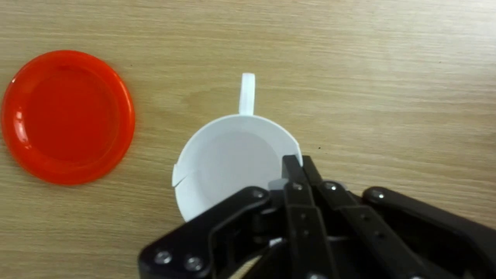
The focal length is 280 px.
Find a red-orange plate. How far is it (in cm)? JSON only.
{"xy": [70, 116], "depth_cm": 29.3}
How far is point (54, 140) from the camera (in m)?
0.29
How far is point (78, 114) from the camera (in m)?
0.29
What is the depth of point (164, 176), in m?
0.30
